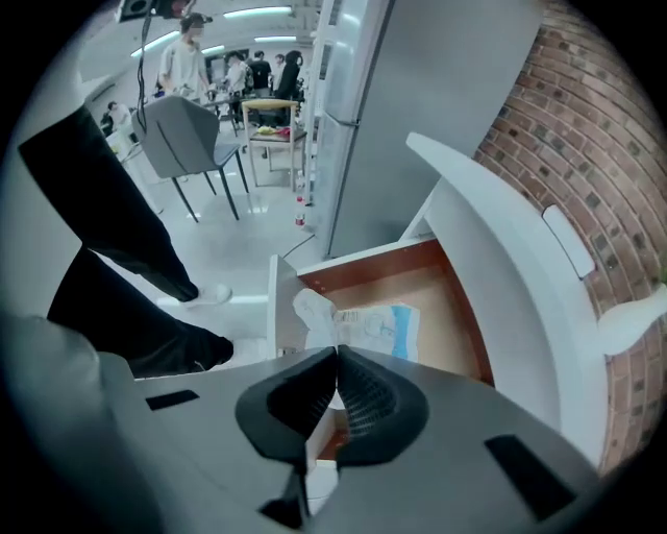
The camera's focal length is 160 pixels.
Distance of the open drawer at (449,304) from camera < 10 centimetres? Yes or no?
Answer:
no
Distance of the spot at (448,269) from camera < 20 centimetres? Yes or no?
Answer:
no
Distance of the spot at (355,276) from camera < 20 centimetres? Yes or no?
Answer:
no
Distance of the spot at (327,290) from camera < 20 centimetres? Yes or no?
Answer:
no
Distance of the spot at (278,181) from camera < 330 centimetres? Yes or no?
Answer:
yes
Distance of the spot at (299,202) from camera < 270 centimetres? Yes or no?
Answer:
yes
